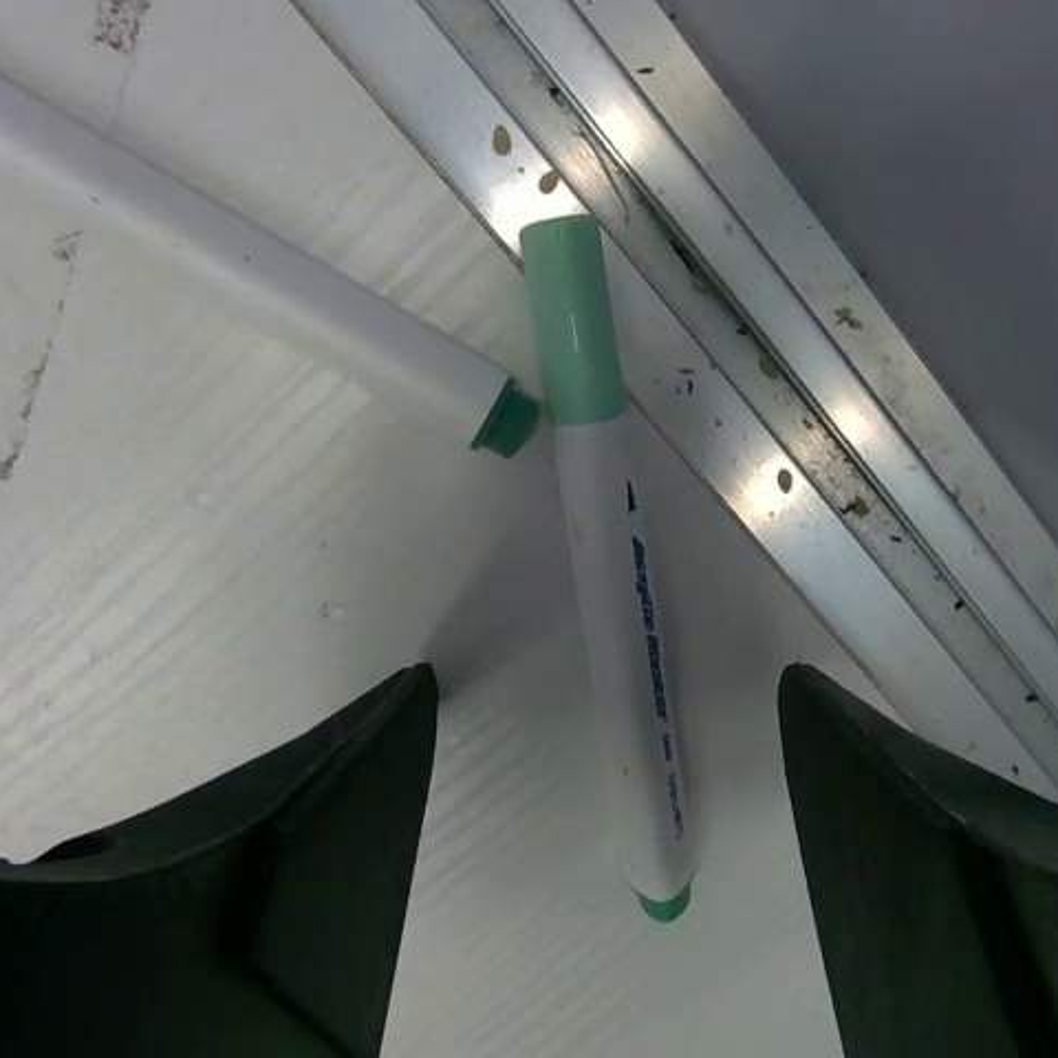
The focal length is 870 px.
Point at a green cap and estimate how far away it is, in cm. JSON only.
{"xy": [563, 258], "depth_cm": 13.1}
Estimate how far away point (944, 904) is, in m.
0.077
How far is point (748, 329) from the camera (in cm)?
15.2
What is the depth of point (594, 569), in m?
0.147
